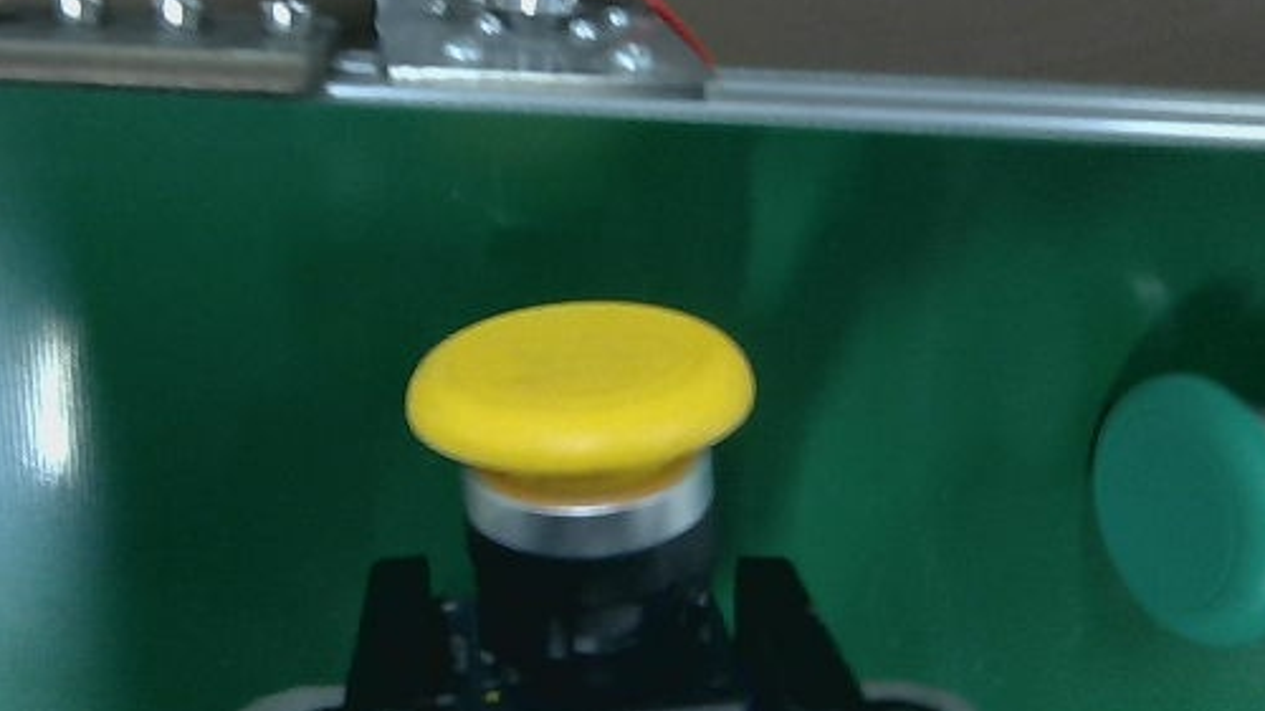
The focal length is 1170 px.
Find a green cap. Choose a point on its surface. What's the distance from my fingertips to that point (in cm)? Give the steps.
Where the fingertips would meet: at (578, 627), depth ≈ 16.0 cm
Green cap: at (1192, 474), depth ≈ 17.8 cm
Forward = object depth - fingertip depth = 17.8 - 16.0 = 1.8 cm
Right of the fingertips ≈ 9.5 cm
Down from the fingertips ≈ -1.7 cm
Total distance = sqrt(forward^2 + right^2 + down^2) = sqrt(1.8^2 + 9.5^2 + (-1.7)^2) = 9.8 cm
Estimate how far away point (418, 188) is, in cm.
16.6
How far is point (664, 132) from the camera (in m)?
0.165
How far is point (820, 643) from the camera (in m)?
0.131
